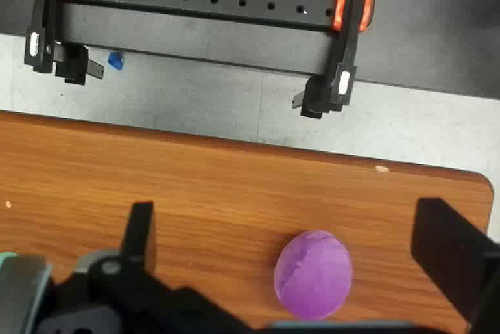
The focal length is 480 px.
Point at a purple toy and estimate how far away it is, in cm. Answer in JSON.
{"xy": [312, 274], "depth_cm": 34.6}
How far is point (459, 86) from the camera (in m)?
0.434
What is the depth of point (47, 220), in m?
0.419
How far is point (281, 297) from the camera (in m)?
0.353
